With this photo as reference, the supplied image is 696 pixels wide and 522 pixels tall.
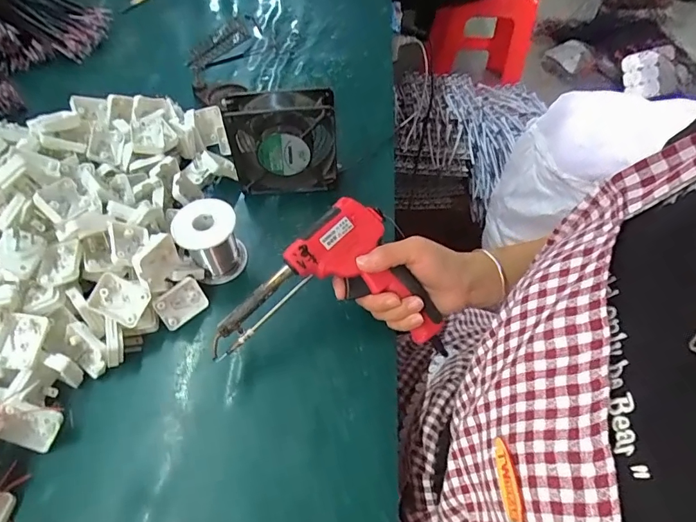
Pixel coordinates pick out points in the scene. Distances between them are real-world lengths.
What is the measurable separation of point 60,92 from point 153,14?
9.32 inches

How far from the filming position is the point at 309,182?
1.783 ft

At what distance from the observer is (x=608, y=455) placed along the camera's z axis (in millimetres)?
188

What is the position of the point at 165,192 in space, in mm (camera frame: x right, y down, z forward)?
(-224, -84, 523)

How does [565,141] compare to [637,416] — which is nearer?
[637,416]

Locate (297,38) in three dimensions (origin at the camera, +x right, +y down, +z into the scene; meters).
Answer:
(-0.086, -0.375, 0.742)

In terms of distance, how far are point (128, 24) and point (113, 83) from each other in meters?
0.137

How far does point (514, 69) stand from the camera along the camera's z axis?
60.98 inches

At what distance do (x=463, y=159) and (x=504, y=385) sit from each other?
84.3 cm

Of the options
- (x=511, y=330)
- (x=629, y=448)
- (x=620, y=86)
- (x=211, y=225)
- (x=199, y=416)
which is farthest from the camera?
(x=620, y=86)

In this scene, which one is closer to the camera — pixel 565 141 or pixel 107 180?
pixel 107 180

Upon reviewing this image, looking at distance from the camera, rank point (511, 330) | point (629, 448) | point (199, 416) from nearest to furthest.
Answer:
1. point (629, 448)
2. point (511, 330)
3. point (199, 416)

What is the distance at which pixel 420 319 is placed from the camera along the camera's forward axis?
39.9cm

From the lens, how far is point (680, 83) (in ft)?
5.647

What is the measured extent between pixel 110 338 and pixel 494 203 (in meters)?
0.713

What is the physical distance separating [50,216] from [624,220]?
46.1 centimetres

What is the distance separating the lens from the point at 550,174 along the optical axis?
2.333 feet

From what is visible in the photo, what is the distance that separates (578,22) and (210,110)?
6.145 feet

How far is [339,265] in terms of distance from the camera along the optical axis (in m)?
0.400

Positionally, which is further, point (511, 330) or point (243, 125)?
point (243, 125)

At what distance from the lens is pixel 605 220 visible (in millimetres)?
260

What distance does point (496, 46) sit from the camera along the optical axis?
1.808 meters

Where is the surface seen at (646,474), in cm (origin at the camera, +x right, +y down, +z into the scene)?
(11.2, 8.1, 17.7)
